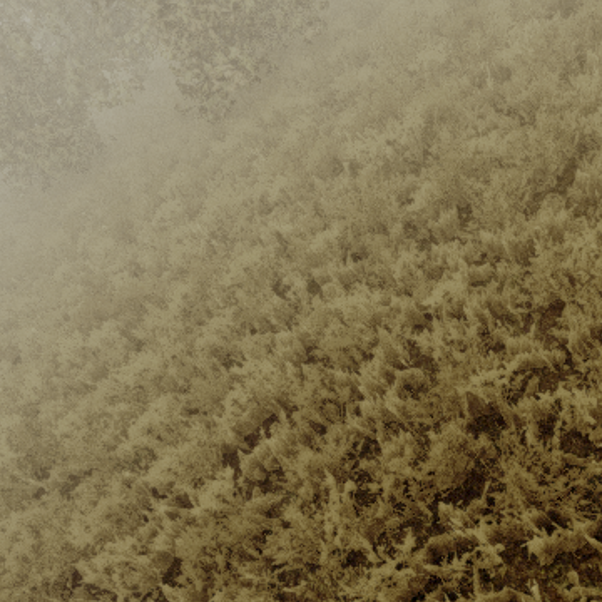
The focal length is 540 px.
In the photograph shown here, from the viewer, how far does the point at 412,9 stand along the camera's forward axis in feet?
31.5

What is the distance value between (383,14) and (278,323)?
697 centimetres

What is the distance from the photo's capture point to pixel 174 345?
20.7ft

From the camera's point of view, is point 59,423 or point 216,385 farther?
point 59,423

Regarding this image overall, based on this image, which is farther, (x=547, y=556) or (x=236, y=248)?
(x=236, y=248)

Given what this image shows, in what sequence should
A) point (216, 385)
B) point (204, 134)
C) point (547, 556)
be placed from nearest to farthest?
point (547, 556)
point (216, 385)
point (204, 134)

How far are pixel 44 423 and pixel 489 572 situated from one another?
5.99m

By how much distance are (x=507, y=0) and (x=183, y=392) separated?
22.6ft

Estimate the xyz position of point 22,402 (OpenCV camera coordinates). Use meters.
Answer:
(-3.84, 1.44, 7.43)

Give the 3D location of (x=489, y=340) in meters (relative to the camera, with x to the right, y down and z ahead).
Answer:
(1.65, 0.37, 4.62)

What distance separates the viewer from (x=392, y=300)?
5.24 metres

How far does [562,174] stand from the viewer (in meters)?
5.75

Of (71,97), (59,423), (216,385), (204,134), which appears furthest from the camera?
(71,97)

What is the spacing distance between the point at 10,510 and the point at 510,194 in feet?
21.8

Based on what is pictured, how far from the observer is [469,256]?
214 inches

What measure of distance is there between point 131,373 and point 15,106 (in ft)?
27.8

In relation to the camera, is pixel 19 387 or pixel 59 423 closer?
pixel 59 423

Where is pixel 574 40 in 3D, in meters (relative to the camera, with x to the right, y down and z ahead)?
(3.31, -3.08, 6.80)

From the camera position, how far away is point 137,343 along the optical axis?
7.78 meters

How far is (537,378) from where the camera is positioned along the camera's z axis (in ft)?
13.0

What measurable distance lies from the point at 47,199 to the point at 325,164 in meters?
7.35

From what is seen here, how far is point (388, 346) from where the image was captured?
498 cm

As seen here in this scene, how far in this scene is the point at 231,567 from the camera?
4.23 meters
